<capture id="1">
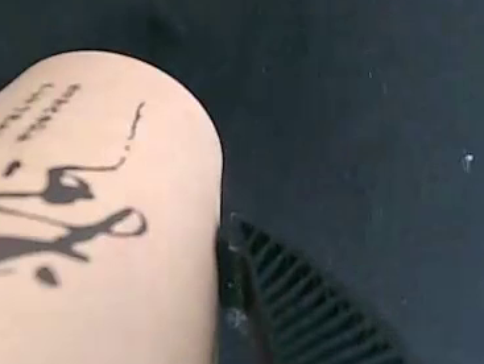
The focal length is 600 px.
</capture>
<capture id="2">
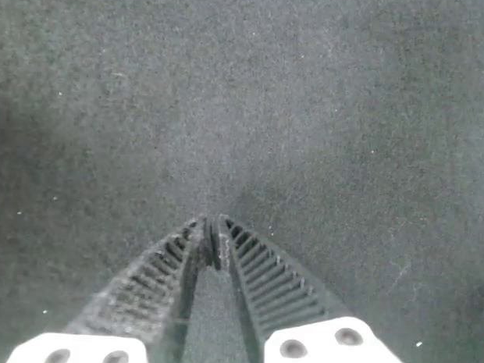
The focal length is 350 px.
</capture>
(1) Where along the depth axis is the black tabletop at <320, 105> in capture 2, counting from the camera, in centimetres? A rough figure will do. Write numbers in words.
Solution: Fifteen centimetres.
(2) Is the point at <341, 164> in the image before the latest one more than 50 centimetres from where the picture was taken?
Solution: No.
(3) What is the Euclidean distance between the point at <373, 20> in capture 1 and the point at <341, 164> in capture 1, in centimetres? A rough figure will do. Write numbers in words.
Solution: Six centimetres.
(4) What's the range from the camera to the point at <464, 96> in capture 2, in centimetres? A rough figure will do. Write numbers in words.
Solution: Sixteen centimetres.
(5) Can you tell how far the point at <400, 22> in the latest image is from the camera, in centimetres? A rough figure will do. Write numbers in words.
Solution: Sixteen centimetres.
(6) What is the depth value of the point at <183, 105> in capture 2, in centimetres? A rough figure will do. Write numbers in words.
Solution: Fifteen centimetres.
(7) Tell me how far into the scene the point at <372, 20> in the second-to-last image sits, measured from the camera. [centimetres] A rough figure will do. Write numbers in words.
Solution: Twenty-three centimetres.
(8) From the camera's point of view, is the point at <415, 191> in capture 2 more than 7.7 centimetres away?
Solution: Yes.
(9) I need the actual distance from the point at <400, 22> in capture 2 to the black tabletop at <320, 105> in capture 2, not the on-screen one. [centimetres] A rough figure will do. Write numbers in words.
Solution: Five centimetres.
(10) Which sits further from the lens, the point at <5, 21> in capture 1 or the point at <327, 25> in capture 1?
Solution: The point at <327, 25> in capture 1.
